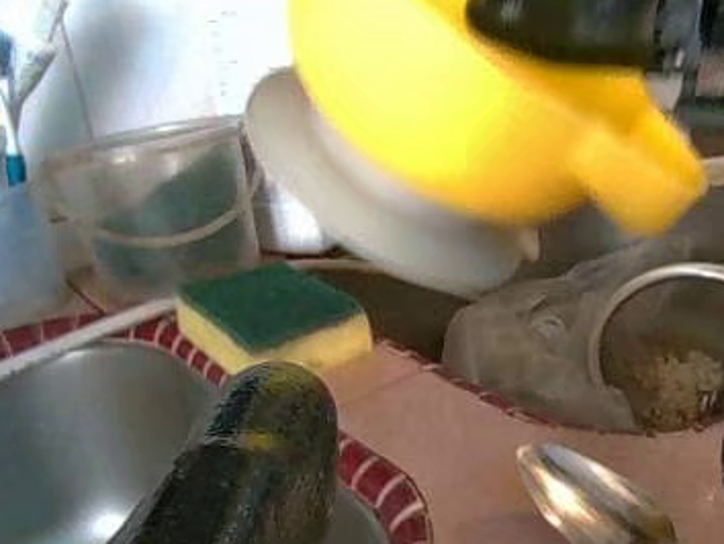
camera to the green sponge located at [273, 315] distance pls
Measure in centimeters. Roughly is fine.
Around 43 centimeters
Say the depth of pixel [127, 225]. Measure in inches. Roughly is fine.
Around 19 inches
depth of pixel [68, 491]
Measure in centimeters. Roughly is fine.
Around 51 centimeters
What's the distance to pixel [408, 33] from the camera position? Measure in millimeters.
Around 195 millimeters
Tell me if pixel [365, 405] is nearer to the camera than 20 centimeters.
No
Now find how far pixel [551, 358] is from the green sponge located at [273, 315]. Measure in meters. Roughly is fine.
Around 0.26 meters
